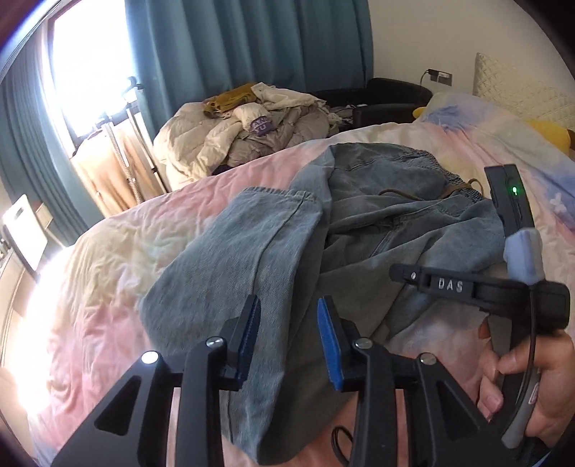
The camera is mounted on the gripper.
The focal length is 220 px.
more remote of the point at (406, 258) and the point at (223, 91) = the point at (223, 91)
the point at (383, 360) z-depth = 0.068 meters
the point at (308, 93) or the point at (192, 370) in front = the point at (192, 370)
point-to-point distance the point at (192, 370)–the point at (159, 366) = 0.014 meters
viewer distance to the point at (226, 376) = 0.068 meters
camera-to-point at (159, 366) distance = 0.062 meters
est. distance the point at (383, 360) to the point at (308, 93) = 1.676 meters
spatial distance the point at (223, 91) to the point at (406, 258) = 1.421 meters
